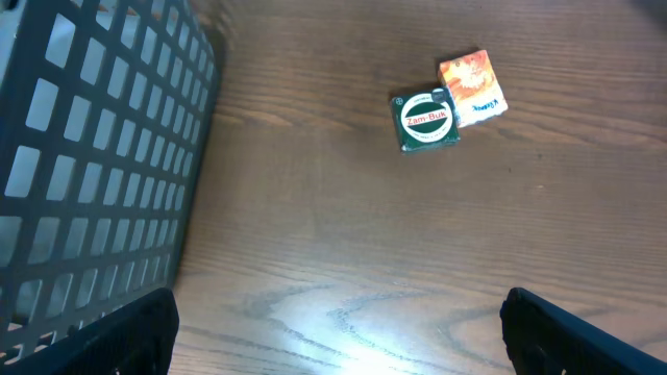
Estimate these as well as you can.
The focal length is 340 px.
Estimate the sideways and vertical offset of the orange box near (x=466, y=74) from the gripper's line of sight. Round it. Needs 6 inches to the right and 1 inch up to point at the orange box.
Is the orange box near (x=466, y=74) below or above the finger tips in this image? The orange box near (x=466, y=74) appears above the finger tips in the image.
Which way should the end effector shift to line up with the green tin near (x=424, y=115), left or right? It's right for the green tin.
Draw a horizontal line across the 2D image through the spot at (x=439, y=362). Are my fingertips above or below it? The fingertips appear above the spot at (x=439, y=362) in the 2D image.
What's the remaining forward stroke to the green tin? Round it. About 12 inches along the axis.
